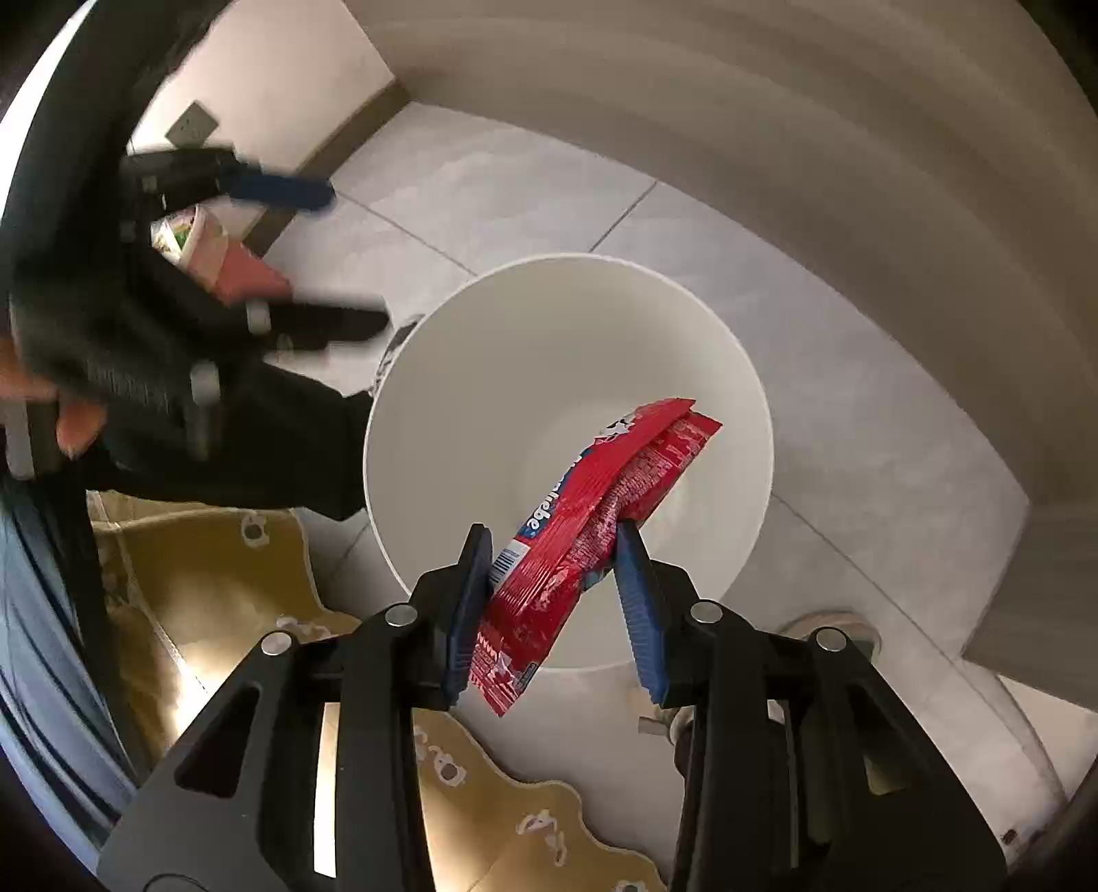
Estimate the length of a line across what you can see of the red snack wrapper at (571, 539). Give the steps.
Actual size ≈ 2.7 cm
Opposite edges: (534, 512), (608, 567)
Size in pixels = √((608 − 534)² + (567 − 512)²) = 92 px
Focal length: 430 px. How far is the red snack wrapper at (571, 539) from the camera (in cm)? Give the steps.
Depth = focal length × actual size / size in pixels = 430 × 2.7 / 92 = 12.6 cm
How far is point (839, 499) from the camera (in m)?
0.415
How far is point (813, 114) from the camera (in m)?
0.250
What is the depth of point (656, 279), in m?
0.228
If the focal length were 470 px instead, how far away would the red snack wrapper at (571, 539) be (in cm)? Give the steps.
Depth = focal length × actual size / size in pixels = 470 × 2.7 / 92 = 13.8 cm
